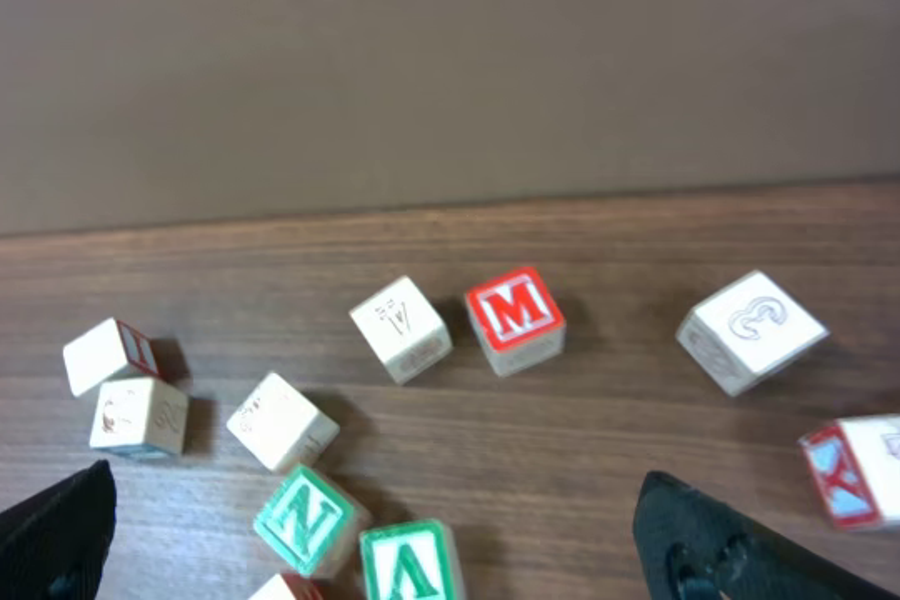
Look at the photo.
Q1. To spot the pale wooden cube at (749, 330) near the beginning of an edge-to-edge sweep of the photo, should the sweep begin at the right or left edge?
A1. Right

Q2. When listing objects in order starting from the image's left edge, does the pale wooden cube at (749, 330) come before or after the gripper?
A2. After

